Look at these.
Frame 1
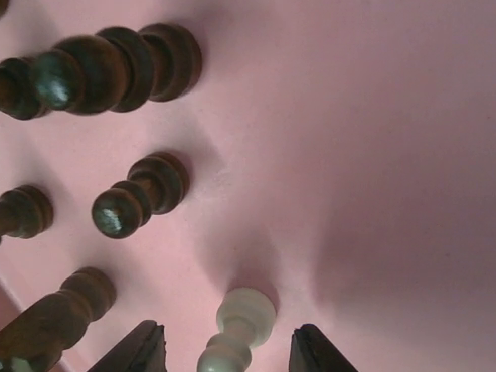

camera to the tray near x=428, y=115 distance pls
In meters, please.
It's about 0.084 m away.
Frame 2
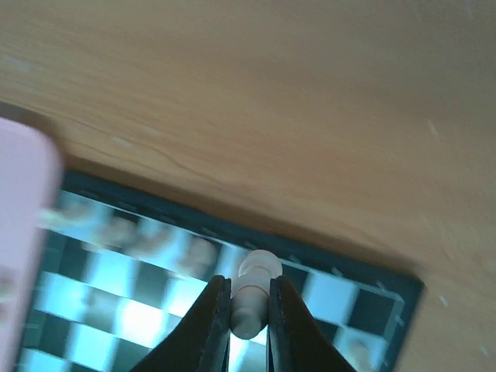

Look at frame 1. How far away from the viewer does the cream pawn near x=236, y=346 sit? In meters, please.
0.092 m or so.
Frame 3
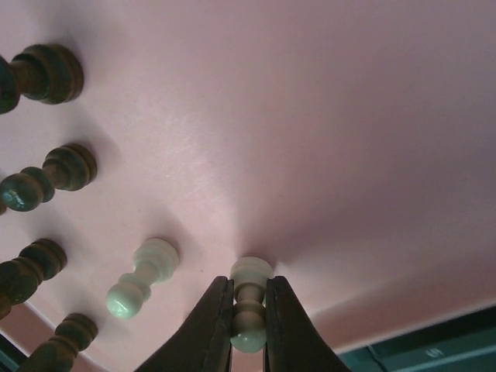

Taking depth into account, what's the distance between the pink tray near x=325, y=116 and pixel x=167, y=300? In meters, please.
Looks like 0.095 m.
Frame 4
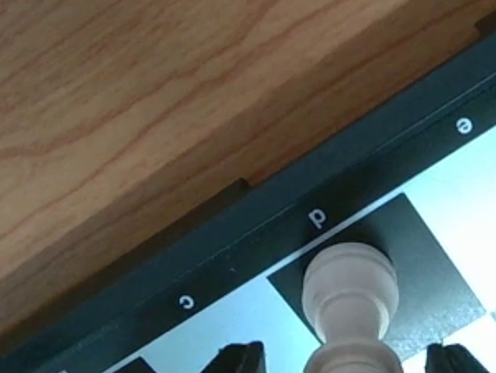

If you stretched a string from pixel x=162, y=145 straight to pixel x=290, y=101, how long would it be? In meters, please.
It's about 0.029 m.
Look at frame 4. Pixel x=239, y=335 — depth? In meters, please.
Around 0.132 m.
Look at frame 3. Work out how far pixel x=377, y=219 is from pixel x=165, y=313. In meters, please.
Somewhere around 0.093 m.
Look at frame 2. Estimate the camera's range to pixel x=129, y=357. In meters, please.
Pixel x=129, y=357 sits about 0.230 m away.
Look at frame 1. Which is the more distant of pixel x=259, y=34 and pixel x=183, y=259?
Pixel x=183, y=259 is further.
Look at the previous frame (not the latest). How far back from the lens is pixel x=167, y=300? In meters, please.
0.124 m.
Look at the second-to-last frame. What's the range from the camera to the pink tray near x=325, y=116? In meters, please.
0.083 m, roughly.
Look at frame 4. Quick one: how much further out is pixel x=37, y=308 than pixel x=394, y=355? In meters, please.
Around 0.061 m, I think.
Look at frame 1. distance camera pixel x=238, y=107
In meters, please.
Around 0.094 m.
